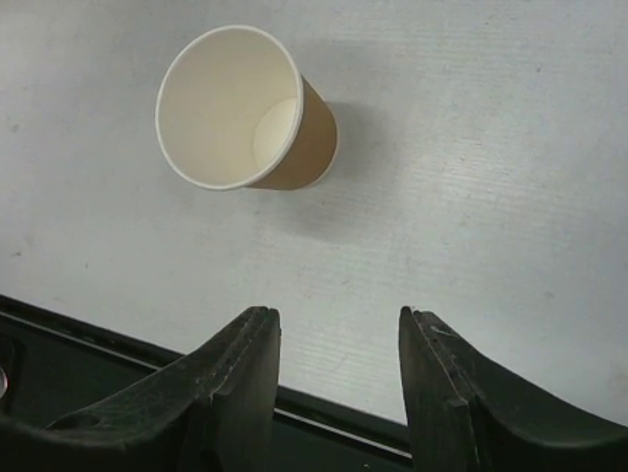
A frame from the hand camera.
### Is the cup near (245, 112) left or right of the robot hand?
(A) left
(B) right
A

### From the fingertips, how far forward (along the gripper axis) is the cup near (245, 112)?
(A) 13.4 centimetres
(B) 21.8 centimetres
B

